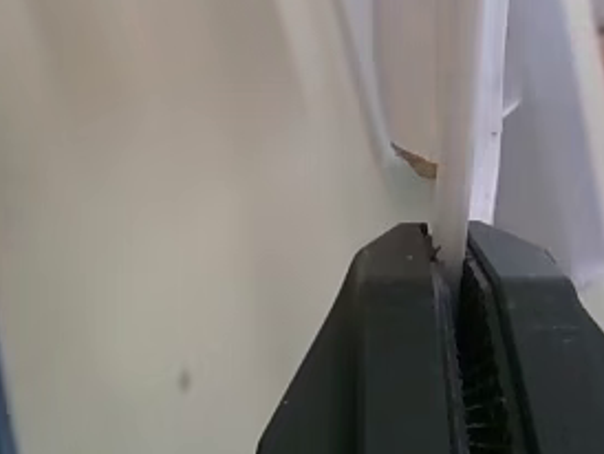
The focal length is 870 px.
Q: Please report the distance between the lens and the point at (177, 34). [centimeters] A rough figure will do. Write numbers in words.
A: seventeen centimetres
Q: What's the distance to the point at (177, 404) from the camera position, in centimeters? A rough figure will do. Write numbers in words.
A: fifteen centimetres
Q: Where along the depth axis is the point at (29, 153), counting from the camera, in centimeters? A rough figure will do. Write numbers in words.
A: thirteen centimetres
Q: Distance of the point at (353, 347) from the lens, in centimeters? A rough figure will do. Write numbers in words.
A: seven centimetres
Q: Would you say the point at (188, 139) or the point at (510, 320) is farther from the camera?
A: the point at (188, 139)
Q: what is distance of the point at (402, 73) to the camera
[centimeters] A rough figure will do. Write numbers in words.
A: eleven centimetres
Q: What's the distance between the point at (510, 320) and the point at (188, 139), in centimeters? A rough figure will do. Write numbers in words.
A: eleven centimetres
